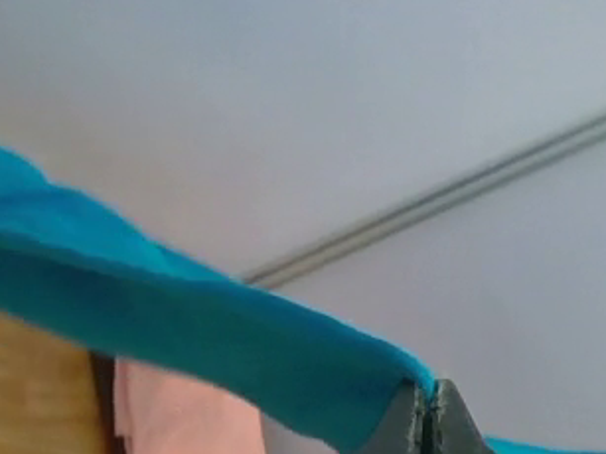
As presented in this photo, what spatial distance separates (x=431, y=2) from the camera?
29.02 inches

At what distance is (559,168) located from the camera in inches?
38.85

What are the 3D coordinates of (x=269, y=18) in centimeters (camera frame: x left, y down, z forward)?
(2.7, -18.6, 72.3)

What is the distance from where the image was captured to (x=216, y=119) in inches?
33.15

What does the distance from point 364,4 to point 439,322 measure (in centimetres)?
45.9

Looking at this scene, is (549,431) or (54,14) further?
(549,431)

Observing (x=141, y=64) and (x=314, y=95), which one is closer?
(x=141, y=64)

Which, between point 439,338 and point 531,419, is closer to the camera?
point 531,419

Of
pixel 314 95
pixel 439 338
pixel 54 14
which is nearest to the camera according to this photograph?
pixel 54 14

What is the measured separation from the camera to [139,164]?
2.908 ft

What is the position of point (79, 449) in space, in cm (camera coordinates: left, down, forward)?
(23.6, 23.9, 85.5)

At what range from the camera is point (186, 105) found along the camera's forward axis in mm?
814

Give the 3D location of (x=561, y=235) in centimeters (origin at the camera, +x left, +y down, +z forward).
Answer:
(-33.3, 1.1, 96.0)

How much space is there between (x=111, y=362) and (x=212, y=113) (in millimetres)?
313

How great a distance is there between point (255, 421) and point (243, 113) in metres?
0.435

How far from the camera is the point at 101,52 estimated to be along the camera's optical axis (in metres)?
0.728

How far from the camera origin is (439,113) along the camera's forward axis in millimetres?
897

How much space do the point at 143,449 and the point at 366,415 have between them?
0.774m

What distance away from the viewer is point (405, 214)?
1.074 m

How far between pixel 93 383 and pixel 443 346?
43.1 centimetres

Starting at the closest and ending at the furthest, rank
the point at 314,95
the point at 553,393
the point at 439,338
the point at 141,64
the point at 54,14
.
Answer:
the point at 54,14 < the point at 141,64 < the point at 314,95 < the point at 553,393 < the point at 439,338

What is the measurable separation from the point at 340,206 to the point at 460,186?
16.6 cm

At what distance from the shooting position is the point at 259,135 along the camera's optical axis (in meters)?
0.879
